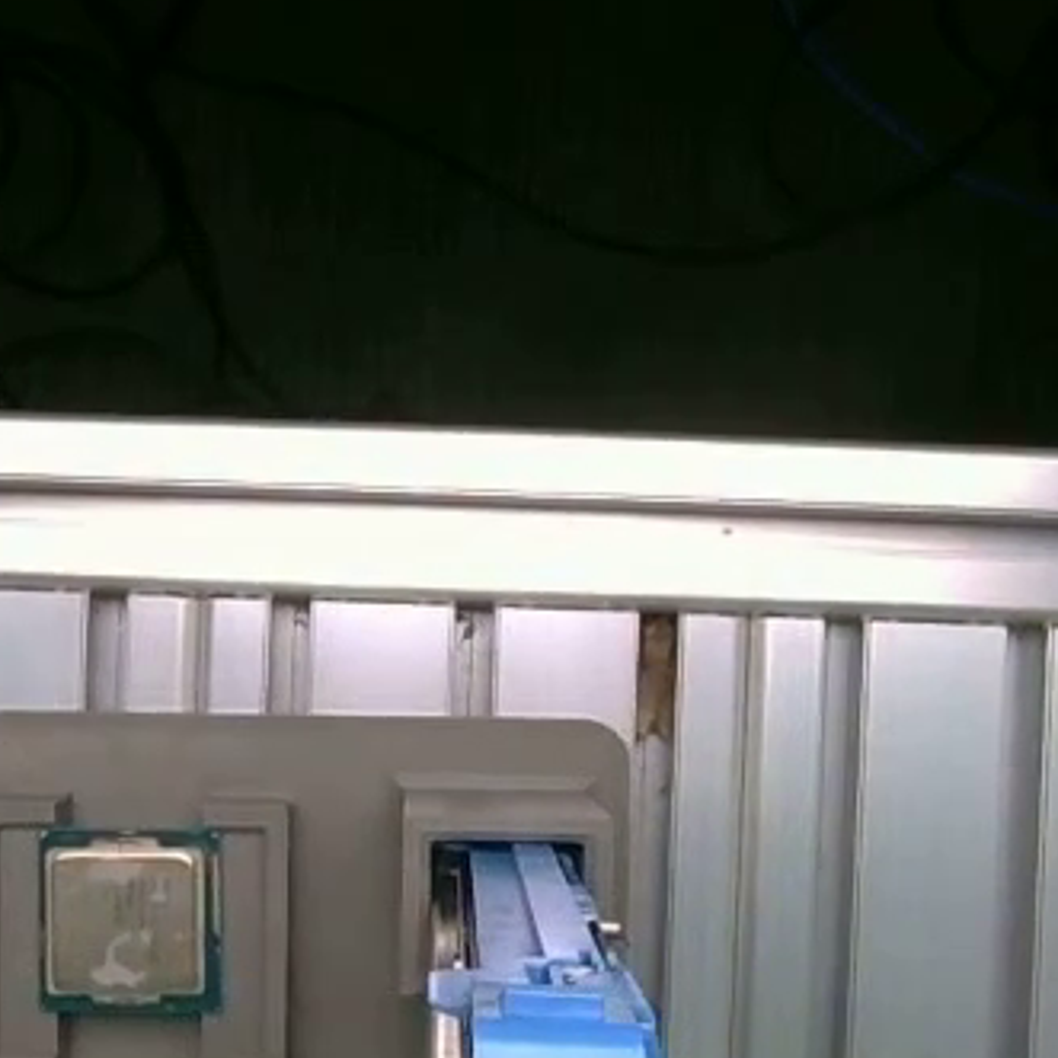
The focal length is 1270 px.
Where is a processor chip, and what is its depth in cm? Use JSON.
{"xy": [132, 931], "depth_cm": 25.4}
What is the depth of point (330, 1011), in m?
0.264
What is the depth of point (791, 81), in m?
1.092
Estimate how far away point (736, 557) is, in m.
0.273
